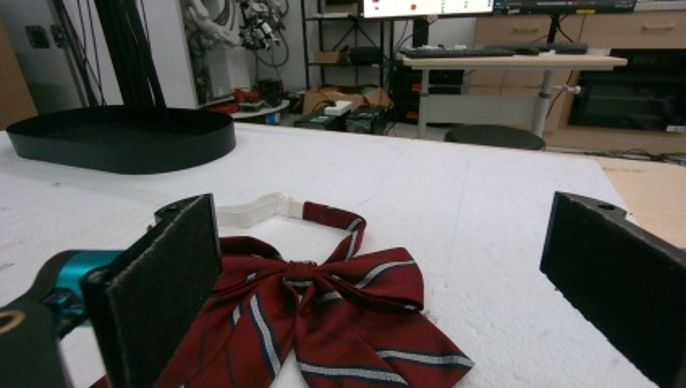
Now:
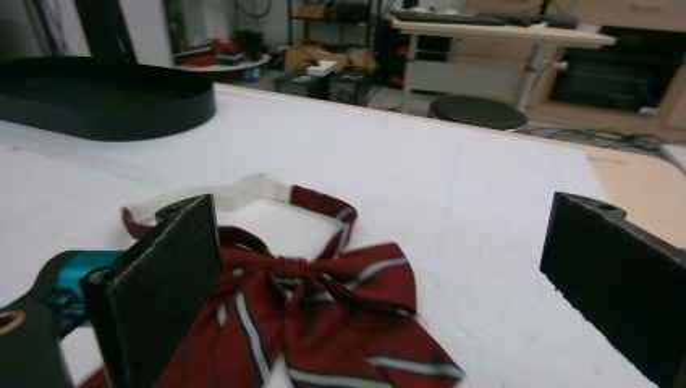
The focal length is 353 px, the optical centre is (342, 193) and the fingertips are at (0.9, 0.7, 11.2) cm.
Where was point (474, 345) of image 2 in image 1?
[484, 339]
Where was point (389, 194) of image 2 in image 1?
[398, 207]
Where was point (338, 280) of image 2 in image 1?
[347, 280]
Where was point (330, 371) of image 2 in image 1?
[340, 363]
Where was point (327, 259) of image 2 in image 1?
[336, 262]
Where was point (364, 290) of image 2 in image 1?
[372, 288]
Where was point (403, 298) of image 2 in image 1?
[410, 294]
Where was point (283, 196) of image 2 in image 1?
[296, 212]
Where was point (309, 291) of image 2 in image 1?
[319, 292]
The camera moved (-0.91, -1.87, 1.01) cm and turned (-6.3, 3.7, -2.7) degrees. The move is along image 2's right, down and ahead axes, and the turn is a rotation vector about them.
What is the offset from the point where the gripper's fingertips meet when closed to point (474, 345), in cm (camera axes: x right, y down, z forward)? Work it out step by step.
Match in image 1: (484, 339)
Lens distortion: small
With the camera's turn undone = (484, 339) rotated by (6.3, -3.7, 2.7) degrees = (448, 298)
Disparity in y = 298 - 345 = -47 px
Pixels from centre = 298 - 193 = 105 px
Depth = (focal length * move down - pixels from centre * move ahead) / disparity = (353 * (-1.87) - 105 * 1.01) / (-47) = (-660.11 - 106.05) / (-47) = -766.16 / (-47) = 16.3 cm
Right of the camera = (x - centre x) * depth / focal length = (474 - 342) * 16.3 / 353 = 6.1 cm
Down from the camera = (y - centre y) * depth / focal length = (345 - 193) * 16.3 / 353 = 7.0 cm
Offset = (right, down, depth) - fingertips = (6.1, 7.0, 16.3) - (0.9, 0.7, 11.2) = (5.2, 6.3, 5.1) cm
If I closed now, would that point be between the fingertips? no
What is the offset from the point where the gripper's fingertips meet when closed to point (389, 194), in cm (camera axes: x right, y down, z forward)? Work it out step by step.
Match in image 1: (398, 207)
Lens distortion: small
With the camera's turn undone = (398, 207) rotated by (6.3, -3.7, 2.7) degrees = (375, 170)
Disparity in y = 170 - 194 = -24 px
Pixels from centre = 170 - 193 = -23 px
Depth = (focal length * move down - pixels from centre * move ahead) / disparity = (353 * (-1.87) - (-23) * 1.01) / (-24) = (-660.11 - (-23.23)) / (-24) = -636.88 / (-24) = 26.5 cm
Right of the camera = (x - centre x) * depth / focal length = (389 - 342) * 26.5 / 353 = 3.5 cm
Down from the camera = (y - centre y) * depth / focal length = (194 - 193) * 26.5 / 353 = 0.1 cm
Offset = (right, down, depth) - fingertips = (3.5, 0.1, 26.5) - (0.9, 0.7, 11.2) = (2.6, -0.6, 15.3) cm
If I closed now, would that point be between the fingertips? no
